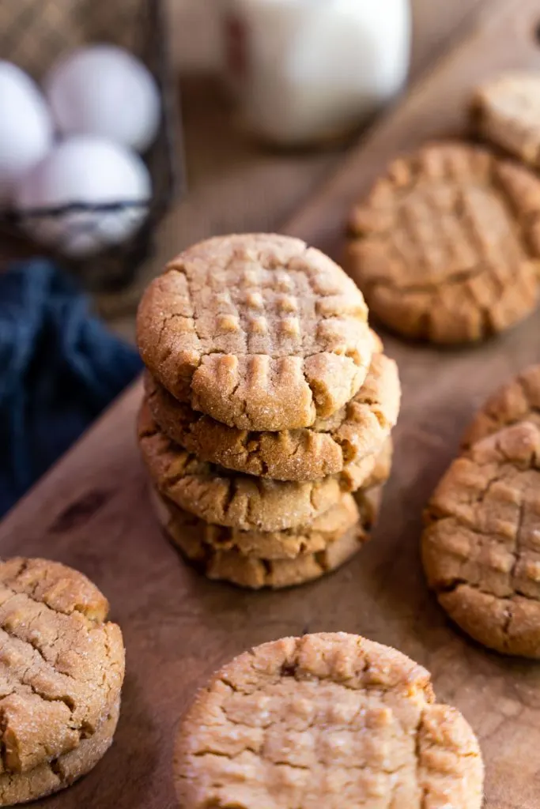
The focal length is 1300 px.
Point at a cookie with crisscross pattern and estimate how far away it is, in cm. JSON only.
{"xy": [256, 331], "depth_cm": 36.7}
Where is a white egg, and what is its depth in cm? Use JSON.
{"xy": [85, 187], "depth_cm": 49.2}
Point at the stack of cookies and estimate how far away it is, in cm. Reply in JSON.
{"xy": [264, 409], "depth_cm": 35.4}
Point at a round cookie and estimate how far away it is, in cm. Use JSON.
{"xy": [288, 445], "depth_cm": 36.2}
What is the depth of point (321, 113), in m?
0.555
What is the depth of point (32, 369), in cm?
50.3
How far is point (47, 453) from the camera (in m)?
0.486
